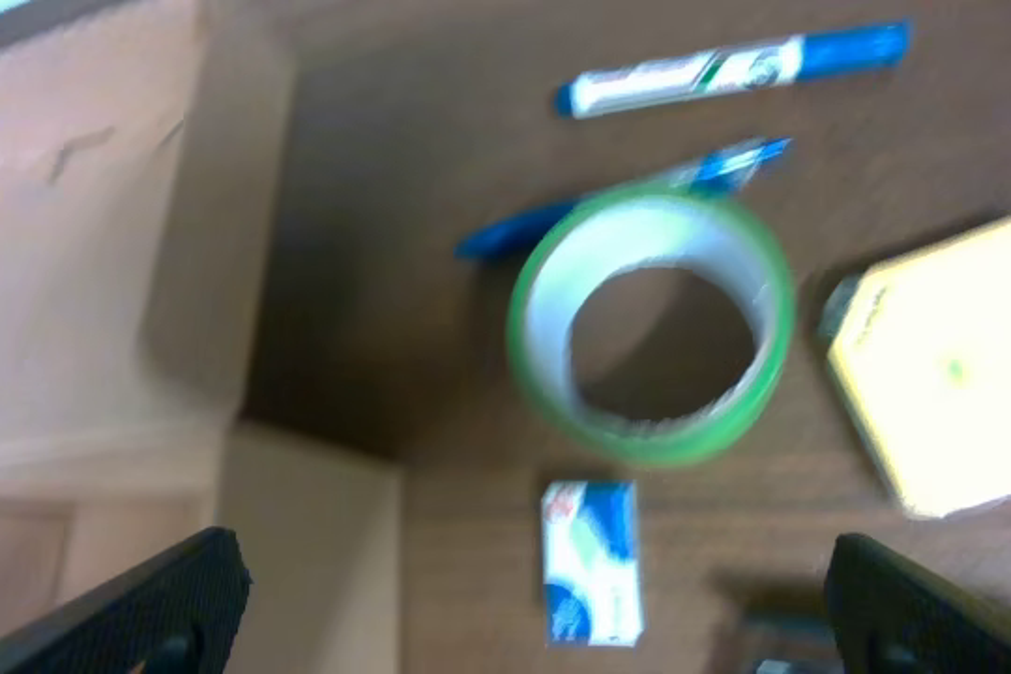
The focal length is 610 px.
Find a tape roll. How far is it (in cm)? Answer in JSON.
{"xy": [648, 225], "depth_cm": 22.0}
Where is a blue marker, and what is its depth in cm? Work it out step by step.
Pixel: (802, 57)
Edge pixels: (557, 98), (908, 40)
Size in the image = sqrt((908 - 557)**2 + (98 - 40)**2) = 356 px
Actual size ~ 14.2 cm
Distance = focal length * actual size / size in the image = 610 * 14.2 / 356 = 24.3 cm
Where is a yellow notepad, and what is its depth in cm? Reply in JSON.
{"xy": [985, 356], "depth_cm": 19.4}
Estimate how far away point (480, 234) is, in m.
0.269
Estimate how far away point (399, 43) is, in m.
0.329
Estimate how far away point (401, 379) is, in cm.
27.2
